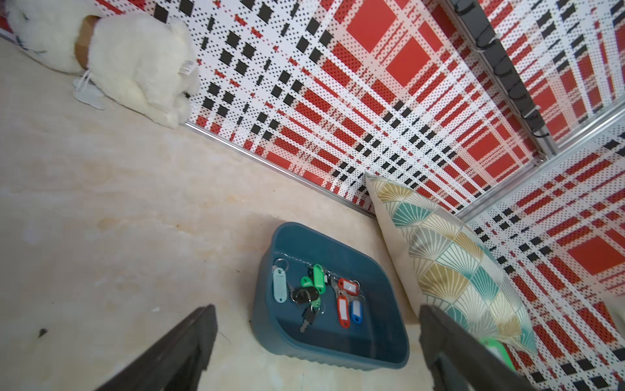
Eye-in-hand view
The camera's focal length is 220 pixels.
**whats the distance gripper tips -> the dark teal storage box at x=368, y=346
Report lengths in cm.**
33.8

